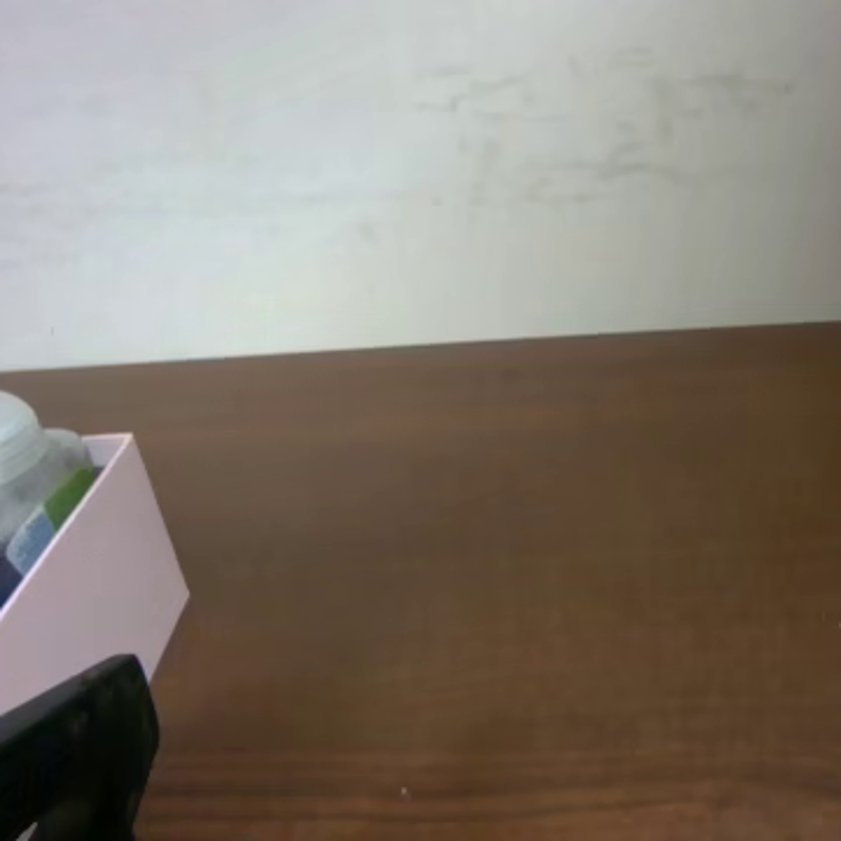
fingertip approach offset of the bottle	6.2 inches
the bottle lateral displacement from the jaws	Left 7.1 inches
